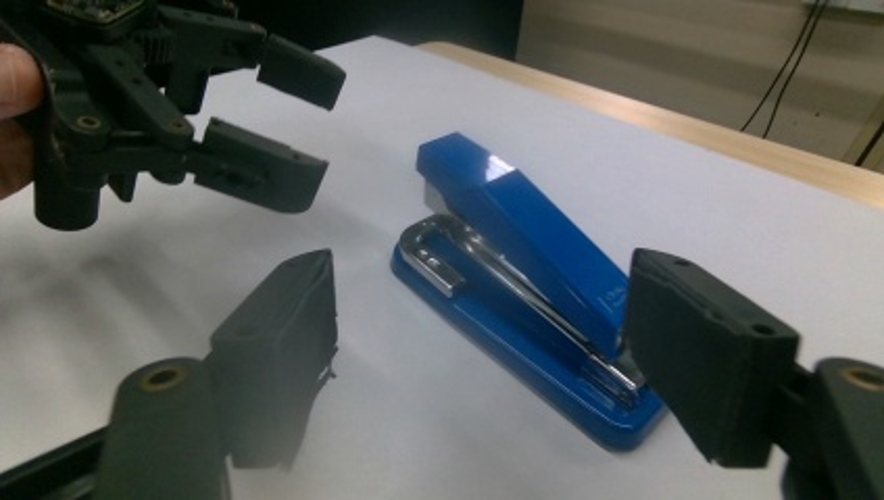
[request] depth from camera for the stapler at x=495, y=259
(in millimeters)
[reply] The stapler at x=495, y=259 lies at roughly 189 mm from the camera.
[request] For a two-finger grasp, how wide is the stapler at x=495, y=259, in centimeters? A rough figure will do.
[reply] To grasp the stapler at x=495, y=259, the gripper must open about 6 cm.
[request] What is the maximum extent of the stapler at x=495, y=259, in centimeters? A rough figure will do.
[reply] The estimate for the length of the stapler at x=495, y=259 is 12 cm.
